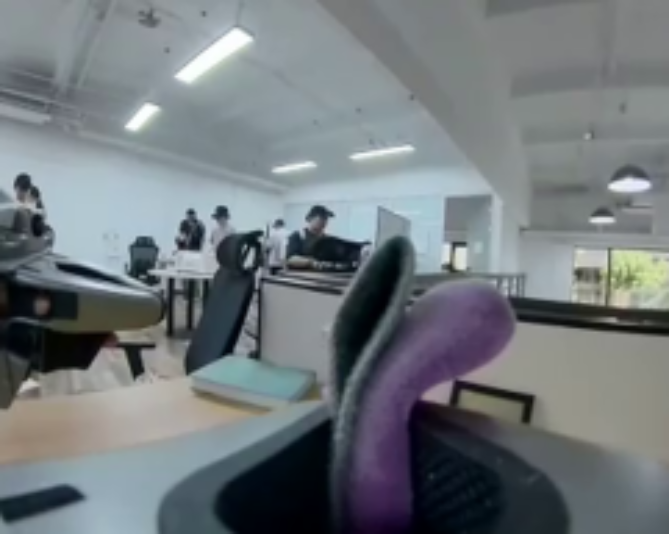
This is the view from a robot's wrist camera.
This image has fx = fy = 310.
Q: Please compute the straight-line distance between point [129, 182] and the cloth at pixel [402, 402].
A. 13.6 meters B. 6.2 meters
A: B
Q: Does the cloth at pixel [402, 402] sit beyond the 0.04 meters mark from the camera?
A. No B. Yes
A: B
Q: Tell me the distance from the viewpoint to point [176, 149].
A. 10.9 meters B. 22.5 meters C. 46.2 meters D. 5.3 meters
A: D
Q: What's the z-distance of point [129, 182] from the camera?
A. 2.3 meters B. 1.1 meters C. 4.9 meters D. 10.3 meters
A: C
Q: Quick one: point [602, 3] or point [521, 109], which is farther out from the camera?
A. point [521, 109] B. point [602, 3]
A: A
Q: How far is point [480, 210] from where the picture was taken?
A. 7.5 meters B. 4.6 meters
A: B
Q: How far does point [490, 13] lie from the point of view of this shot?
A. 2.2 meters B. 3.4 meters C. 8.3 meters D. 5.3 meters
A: A
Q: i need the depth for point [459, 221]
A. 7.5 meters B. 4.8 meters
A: B
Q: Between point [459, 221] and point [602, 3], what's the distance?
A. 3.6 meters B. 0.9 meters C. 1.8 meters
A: A
